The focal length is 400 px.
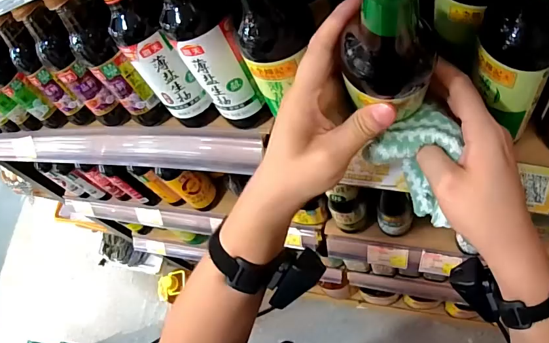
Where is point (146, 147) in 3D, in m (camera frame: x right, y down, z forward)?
(-0.179, -0.039, 0.548)

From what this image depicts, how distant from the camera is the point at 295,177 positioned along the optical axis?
0.975 feet

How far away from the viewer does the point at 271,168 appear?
0.310 m

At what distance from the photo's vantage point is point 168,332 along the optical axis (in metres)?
0.391

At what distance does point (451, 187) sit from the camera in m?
0.268

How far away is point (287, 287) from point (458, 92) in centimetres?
23.3

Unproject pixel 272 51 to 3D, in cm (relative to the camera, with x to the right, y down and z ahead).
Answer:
(-0.3, -9.9, 32.2)

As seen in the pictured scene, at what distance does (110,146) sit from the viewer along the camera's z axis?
57.0 centimetres

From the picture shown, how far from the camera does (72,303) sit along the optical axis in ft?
6.187

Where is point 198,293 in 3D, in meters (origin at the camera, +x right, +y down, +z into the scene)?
(-0.075, 0.115, 0.372)

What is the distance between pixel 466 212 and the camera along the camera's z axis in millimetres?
262

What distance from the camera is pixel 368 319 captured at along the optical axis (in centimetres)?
150.6

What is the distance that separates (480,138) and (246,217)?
0.644ft

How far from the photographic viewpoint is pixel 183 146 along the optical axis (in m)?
0.526
